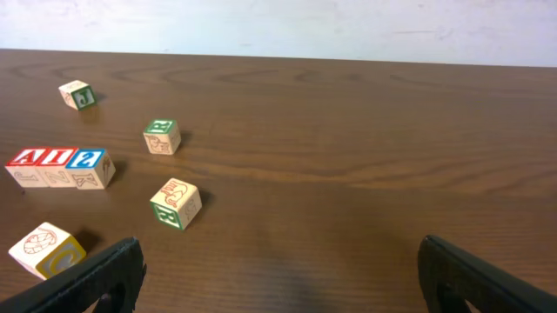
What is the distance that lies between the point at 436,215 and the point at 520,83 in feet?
1.30

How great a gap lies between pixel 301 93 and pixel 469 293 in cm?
40.8

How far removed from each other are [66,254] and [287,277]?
0.17m

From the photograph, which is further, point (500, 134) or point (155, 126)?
point (500, 134)

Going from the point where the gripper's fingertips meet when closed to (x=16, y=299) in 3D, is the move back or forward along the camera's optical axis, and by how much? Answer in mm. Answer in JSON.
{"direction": "back", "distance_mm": 35}

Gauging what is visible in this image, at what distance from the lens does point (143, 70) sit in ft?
1.70

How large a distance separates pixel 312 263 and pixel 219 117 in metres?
0.24

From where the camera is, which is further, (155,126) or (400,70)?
(400,70)

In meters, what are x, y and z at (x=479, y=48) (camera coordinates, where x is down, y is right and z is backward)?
(-0.209, 0.396, -0.545)

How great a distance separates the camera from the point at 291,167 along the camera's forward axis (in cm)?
32.0

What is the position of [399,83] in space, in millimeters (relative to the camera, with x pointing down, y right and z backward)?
(-123, 213, -484)

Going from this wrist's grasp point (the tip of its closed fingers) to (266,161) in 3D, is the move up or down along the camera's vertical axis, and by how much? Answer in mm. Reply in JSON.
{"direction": "up", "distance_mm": 28}

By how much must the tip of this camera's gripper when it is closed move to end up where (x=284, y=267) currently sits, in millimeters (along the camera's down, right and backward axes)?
(56, 7, -134)

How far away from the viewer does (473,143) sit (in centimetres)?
35.7

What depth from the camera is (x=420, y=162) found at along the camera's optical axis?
328 mm

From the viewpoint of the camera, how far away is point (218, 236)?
25.0 cm

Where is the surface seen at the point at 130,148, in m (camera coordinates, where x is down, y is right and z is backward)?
(-0.009, -0.177, -0.344)

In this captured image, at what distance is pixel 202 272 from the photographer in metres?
0.23

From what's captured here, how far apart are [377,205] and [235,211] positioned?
139 mm

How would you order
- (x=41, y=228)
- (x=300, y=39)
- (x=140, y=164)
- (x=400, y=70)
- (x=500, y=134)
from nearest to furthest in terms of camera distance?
(x=41, y=228), (x=140, y=164), (x=500, y=134), (x=400, y=70), (x=300, y=39)

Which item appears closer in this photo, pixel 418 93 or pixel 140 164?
pixel 140 164

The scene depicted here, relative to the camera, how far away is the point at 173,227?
0.26 metres

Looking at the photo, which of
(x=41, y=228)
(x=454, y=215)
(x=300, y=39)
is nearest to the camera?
(x=41, y=228)

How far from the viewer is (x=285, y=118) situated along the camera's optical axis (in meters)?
0.40

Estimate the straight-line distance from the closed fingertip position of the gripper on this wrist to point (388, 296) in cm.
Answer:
16.1

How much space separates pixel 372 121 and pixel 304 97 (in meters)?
0.11

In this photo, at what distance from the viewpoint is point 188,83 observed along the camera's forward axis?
0.48 meters
